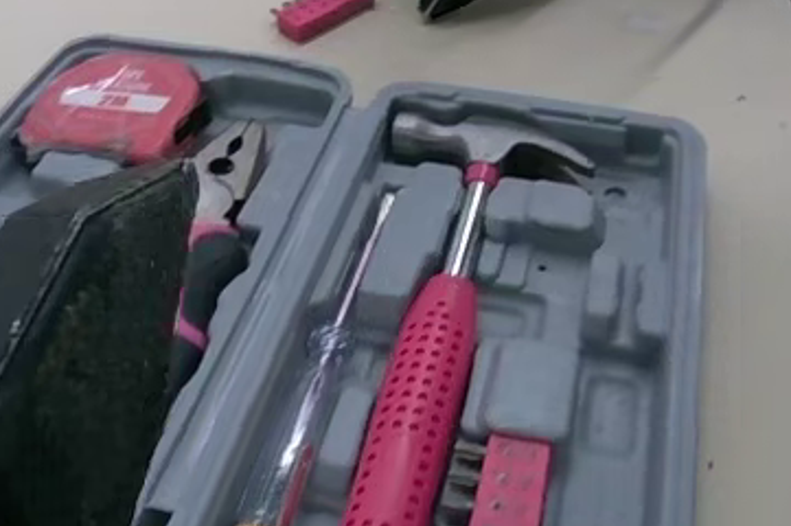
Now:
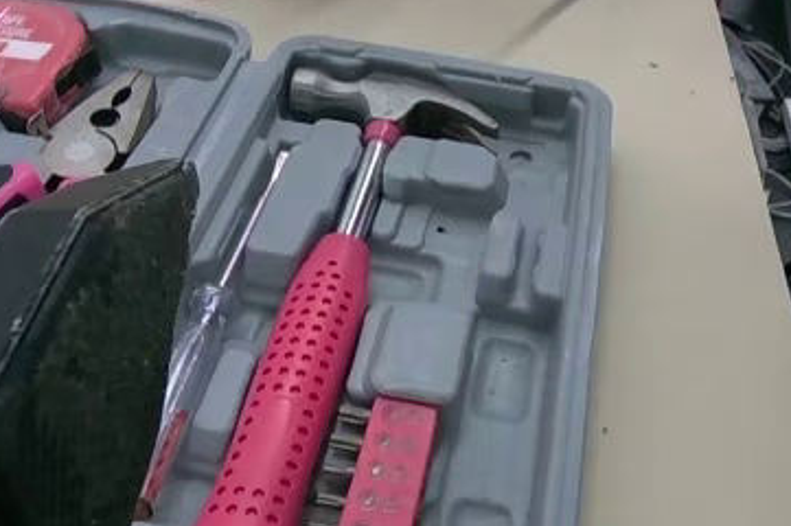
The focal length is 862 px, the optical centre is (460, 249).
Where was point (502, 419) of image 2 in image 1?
[611, 454]
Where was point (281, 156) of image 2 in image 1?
[387, 199]
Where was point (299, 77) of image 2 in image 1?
[400, 122]
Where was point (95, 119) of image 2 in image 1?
[212, 168]
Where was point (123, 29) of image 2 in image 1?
[232, 80]
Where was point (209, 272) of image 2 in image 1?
[325, 313]
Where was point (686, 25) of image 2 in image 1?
[773, 56]
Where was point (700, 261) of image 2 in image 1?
out of view
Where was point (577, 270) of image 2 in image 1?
[679, 307]
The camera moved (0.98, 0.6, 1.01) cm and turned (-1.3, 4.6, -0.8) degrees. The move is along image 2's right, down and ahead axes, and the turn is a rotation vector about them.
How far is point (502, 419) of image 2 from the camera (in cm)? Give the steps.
In image 1: (611, 454)
Lens distortion: small
Without the rotation = (611, 454) rotated by (1.3, -4.6, 0.8) degrees = (537, 433)
Shift in x = 537 − 502 = 35 px
Pixels from centre = 537 − 460 = 77 px
Depth = (focal length × move right − pixels from centre × move ahead) / shift = (862 × 0.98 − 77 × 1.01) / 35 = (844.76 − 77.77) / 35 = 766.99 / 35 = 21.9 cm
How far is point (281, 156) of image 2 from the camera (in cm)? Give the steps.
In image 1: (387, 199)
Lens distortion: small
Without the rotation = (387, 199) rotated by (1.3, -4.6, 0.8) degrees = (317, 177)
Shift in x = 317 − 281 = 36 px
Pixels from centre = 317 − 460 = -143 px
Depth = (focal length × move right − pixels from centre × move ahead) / shift = (862 × 0.98 − (-143) × 1.01) / 36 = (844.76 − (-144.43)) / 36 = 989.19 / 36 = 27.5 cm
